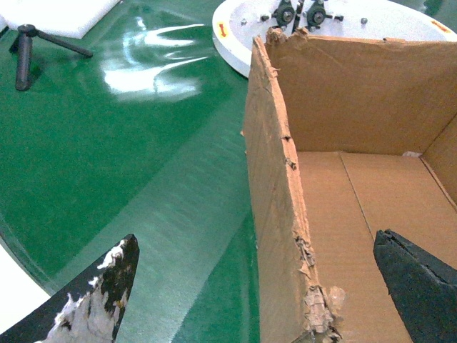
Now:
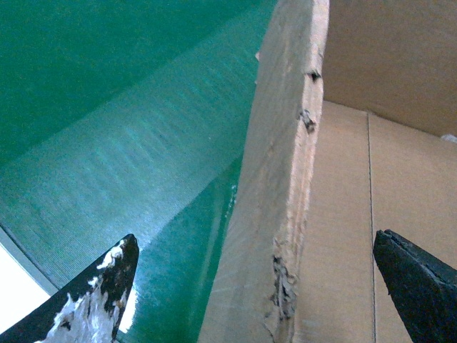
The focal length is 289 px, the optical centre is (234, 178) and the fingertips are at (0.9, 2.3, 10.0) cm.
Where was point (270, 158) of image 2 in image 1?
[275, 195]
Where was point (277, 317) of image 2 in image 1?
[306, 265]
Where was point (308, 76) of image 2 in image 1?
[283, 139]
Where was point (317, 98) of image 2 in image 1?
[292, 150]
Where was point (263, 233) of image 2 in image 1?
[285, 236]
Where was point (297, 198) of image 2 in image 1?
[298, 205]
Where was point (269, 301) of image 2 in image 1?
[300, 261]
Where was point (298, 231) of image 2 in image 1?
[304, 222]
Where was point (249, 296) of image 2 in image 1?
[289, 270]
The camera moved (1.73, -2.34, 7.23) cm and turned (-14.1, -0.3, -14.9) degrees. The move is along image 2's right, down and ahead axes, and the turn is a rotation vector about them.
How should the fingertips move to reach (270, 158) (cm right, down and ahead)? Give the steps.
Same point in image 1: (275, 195)
Lens distortion: small
Corrected for the turn = (275, 195) rotated by (14.1, 0.3, 14.9) degrees = (280, 134)
Shift in y = 134 - 158 = -24 px
Pixels from centre = 134 - 178 = -44 px
Depth = (focal length * move down - pixels from centre * move ahead) / shift = (289 * (-2.34) - (-44) * 7.23) / (-24) = (-676.26 - (-318.12)) / (-24) = -358.14 / (-24) = 14.9 cm
Right of the camera = (x - centre x) * depth / focal length = (270 - 234) * 14.9 / 289 = 1.9 cm
Down from the camera = (y - centre y) * depth / focal length = (158 - 178) * 14.9 / 289 = -1.0 cm
From the fingertips = (right, down, depth) - fingertips = (1.9, -1.0, 14.9) - (0.9, 2.3, 10.0) = (1.0, -3.3, 4.9) cm
Between the fingers? no
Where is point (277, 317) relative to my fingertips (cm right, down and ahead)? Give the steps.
Same point in image 1: (306, 265)
Lens distortion: small
Corrected for the turn = (306, 265) rotated by (14.1, 0.3, 14.9) degrees = (289, 207)
Shift in y = 207 - 317 = -110 px
Pixels from centre = 207 - 178 = 29 px
Depth = (focal length * move down - pixels from centre * move ahead) / shift = (289 * (-2.34) - 29 * 7.23) / (-110) = (-676.26 - 209.67) / (-110) = -885.93 / (-110) = 8.1 cm
Right of the camera = (x - centre x) * depth / focal length = (277 - 234) * 8.1 / 289 = 1.2 cm
Down from the camera = (y - centre y) * depth / focal length = (317 - 178) * 8.1 / 289 = 3.9 cm
From the fingertips = (right, down, depth) - fingertips = (1.2, 3.9, 8.1) - (0.9, 2.3, 10.0) = (0.3, 1.6, -1.9) cm
Between the fingers? maybe
